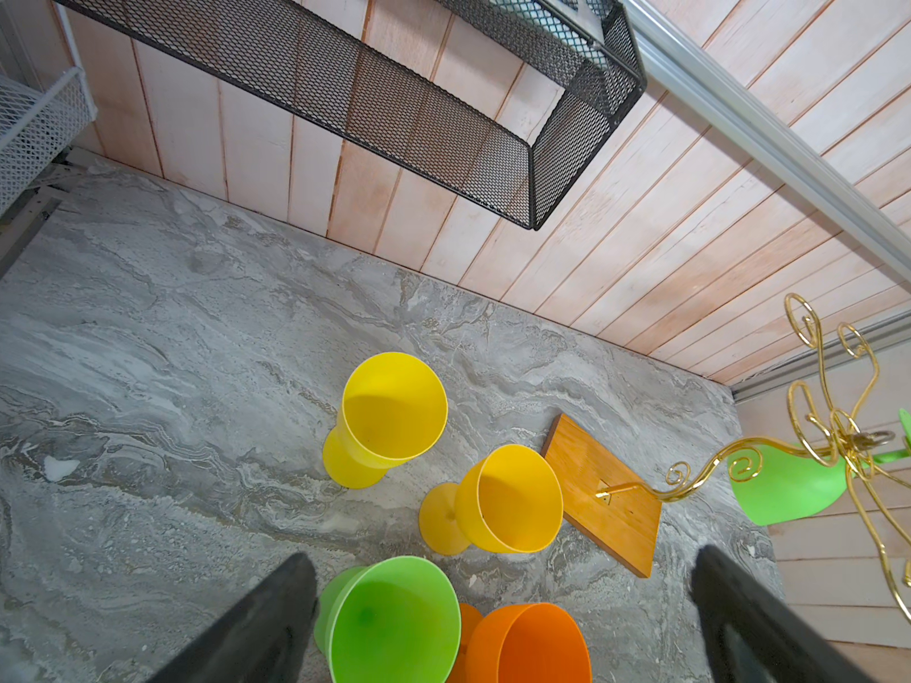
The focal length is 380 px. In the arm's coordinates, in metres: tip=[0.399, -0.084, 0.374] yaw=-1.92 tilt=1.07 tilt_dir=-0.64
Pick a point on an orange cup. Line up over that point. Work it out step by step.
Orange cup: pixel (527, 646)
Spot straight below the gripper: (323, 592)
Gap right in the picture ≈ 0.166 m
Gap up in the picture ≈ -0.040 m
Picture right, in the arm's axes = (cos(yaw), sin(yaw)) = (cos(-1.92), sin(-1.92)) = (-0.342, -0.940)
Picture up, in the arm's axes = (-sin(yaw), cos(yaw)) = (0.940, -0.342)
Move = gap right × picture right + gap up × picture up = 0.166 × (-0.342, -0.940) + (-0.040) × (0.940, -0.342) = (-0.094, -0.142) m
New position = tip + move = (0.399, -0.084) + (-0.094, -0.142) = (0.305, -0.226) m
Length of the move = √((-0.094)² + (-0.142)²) = 0.170 m
Lined up before moving (within 0.02 m)? 0.170 ≥ 0.02, so no
